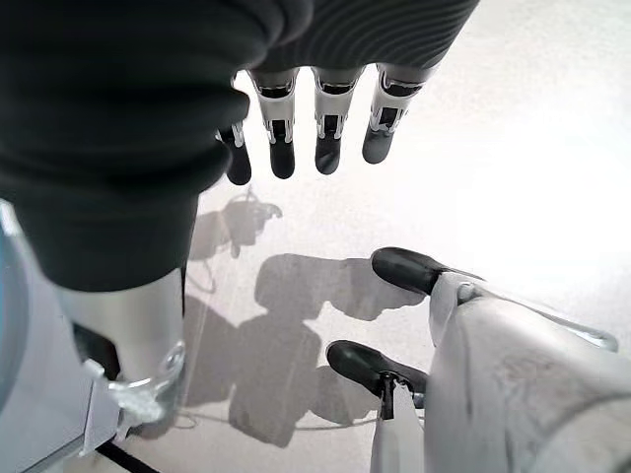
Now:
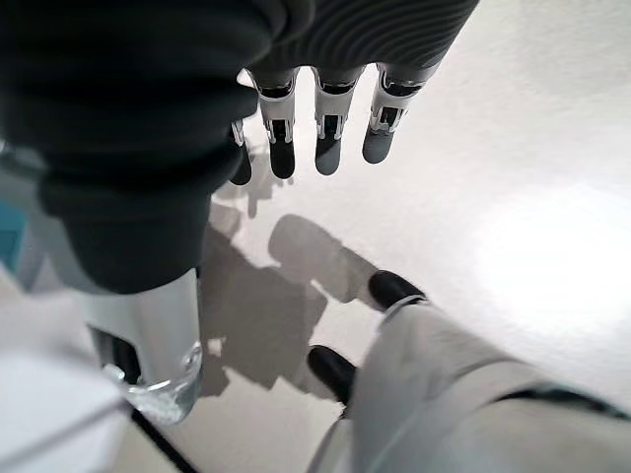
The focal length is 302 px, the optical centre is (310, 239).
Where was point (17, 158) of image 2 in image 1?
on the gripper
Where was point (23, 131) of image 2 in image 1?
on the gripper
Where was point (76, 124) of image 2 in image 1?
on the gripper
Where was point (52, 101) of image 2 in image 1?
on the gripper
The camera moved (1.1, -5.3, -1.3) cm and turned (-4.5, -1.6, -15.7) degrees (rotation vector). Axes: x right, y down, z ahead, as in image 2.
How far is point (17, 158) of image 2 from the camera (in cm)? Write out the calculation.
In image 1: it moves with the camera, so can't triangulate
Estimated depth ~ 4.5 cm
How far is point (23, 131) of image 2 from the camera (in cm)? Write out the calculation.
In image 1: it moves with the camera, so can't triangulate
Estimated depth ~ 4.3 cm
